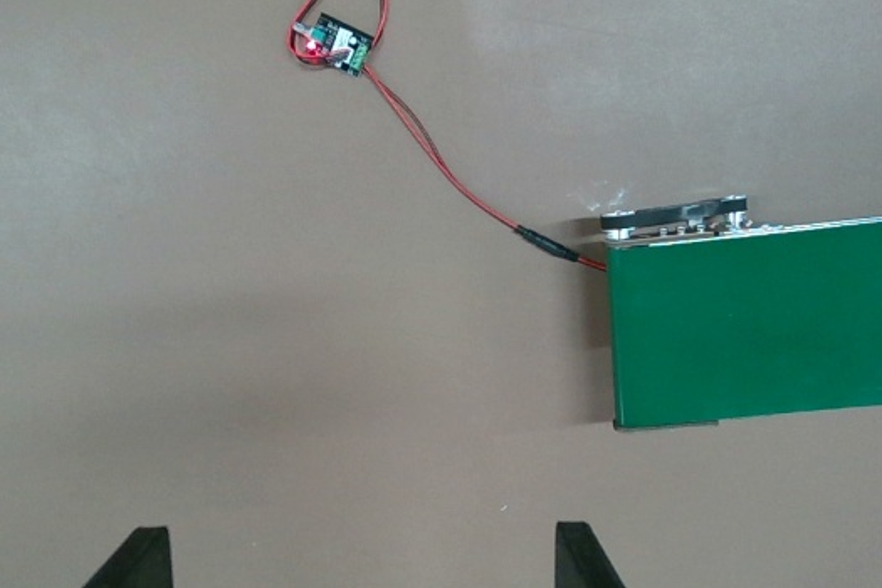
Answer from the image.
the tiny circuit board at (341,41) end-to-end length: 4.9 cm.
the tiny circuit board at (341,41) width, estimated: 3.3 cm.
